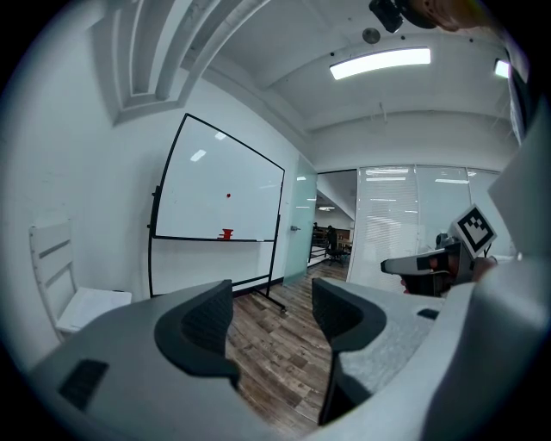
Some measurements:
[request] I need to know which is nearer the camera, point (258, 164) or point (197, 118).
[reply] point (197, 118)
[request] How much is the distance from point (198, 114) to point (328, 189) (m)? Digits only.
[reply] 3.48
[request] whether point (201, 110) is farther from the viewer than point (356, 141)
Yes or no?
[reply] no
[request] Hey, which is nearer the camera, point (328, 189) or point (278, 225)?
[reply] point (278, 225)
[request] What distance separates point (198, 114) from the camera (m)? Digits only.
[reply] 1.01
